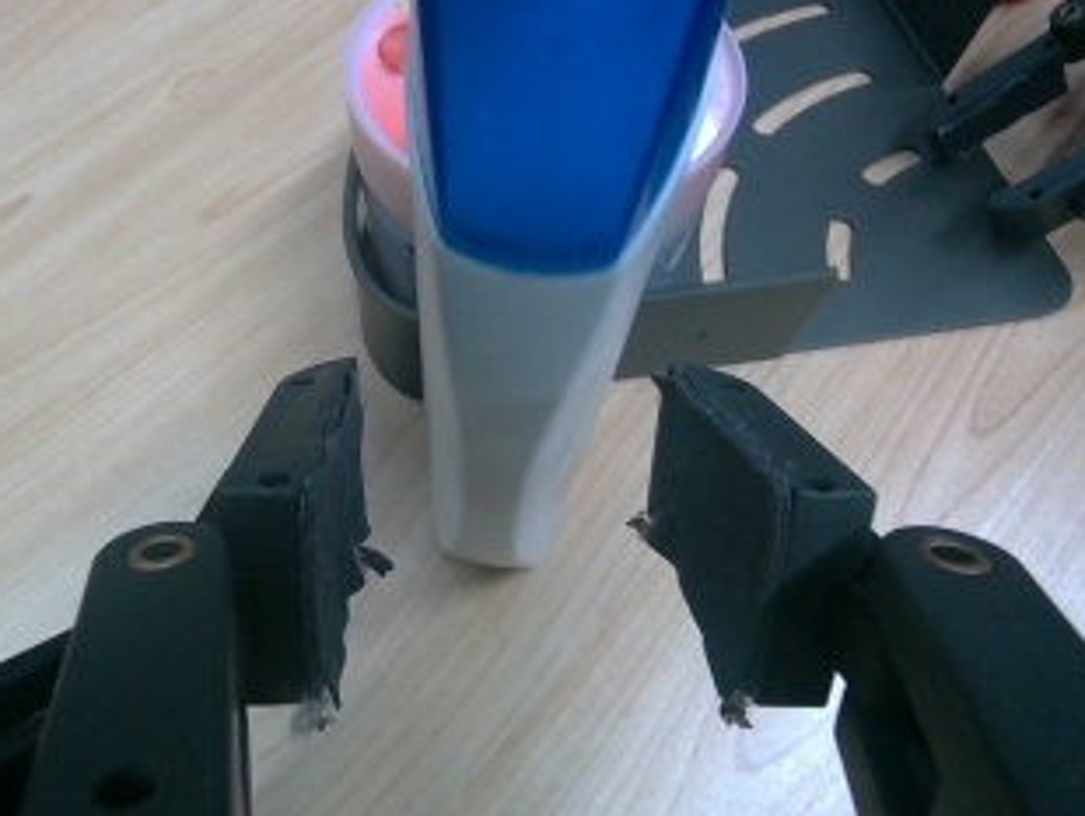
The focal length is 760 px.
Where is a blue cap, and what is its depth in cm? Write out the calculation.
Position in the image: (568, 57)
Endpoints: (428, 126), (687, 126)
Size in the image = 687 - 428 = 259 px
True size ≈ 2.4 cm
Depth = focal length · true size / size in the image = 760 · 2.4 / 259 = 7.0 cm
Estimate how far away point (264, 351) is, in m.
0.23
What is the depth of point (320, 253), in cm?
24.8
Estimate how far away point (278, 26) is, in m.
0.30
